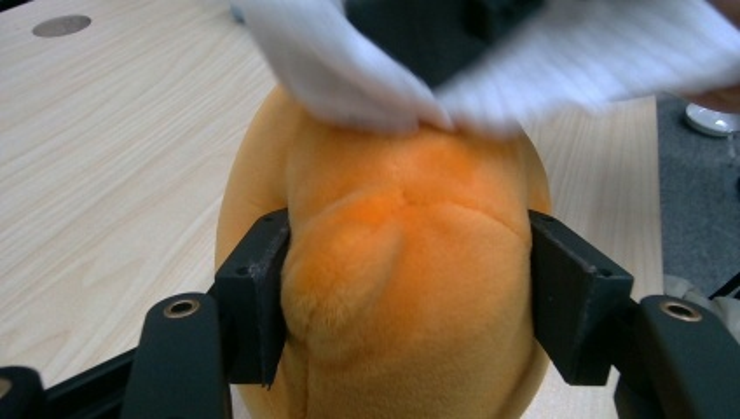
measured depth of the soft orange plush toy at pixel (x=393, y=262): 6.5 cm.
measured depth of point (x=288, y=370): 7.2 cm.
measured depth of point (x=180, y=51): 32.6 cm.
measured depth of point (x=175, y=74): 30.1 cm.
measured depth of point (x=56, y=369): 15.4 cm.
